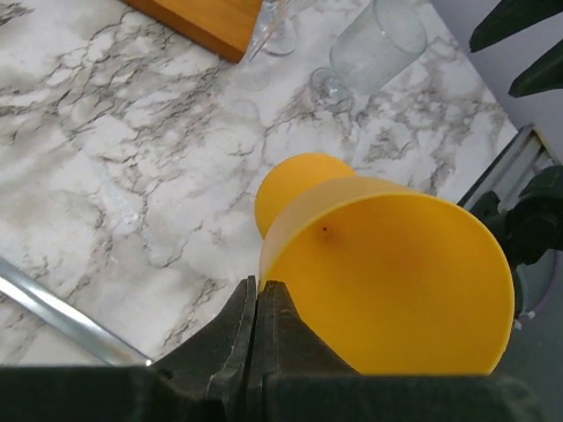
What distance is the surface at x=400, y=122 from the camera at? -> about 0.565 m
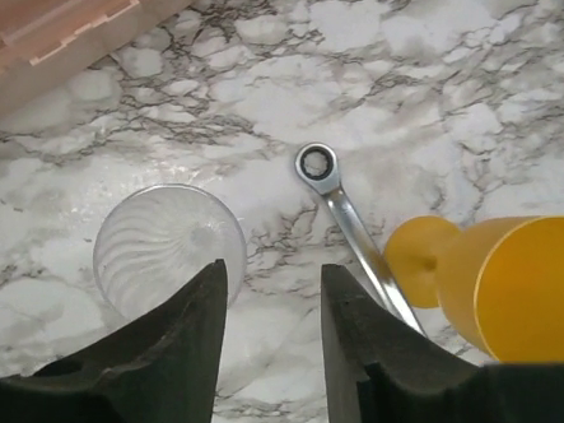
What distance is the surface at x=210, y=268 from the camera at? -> about 0.138 m
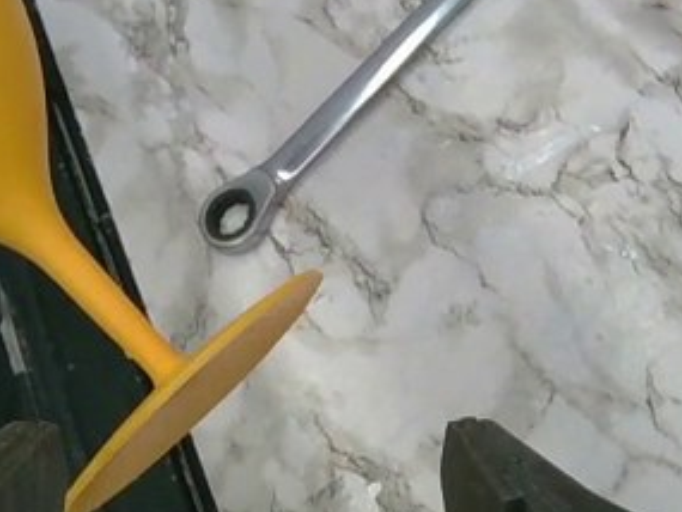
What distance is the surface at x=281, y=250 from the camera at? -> about 0.467 m
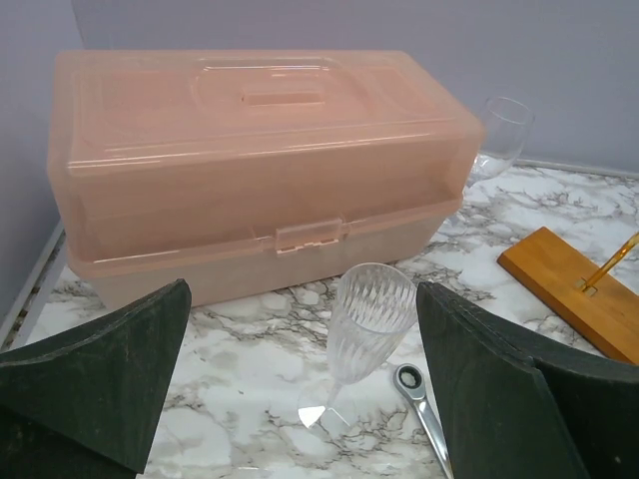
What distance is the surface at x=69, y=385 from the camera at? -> about 0.078 m
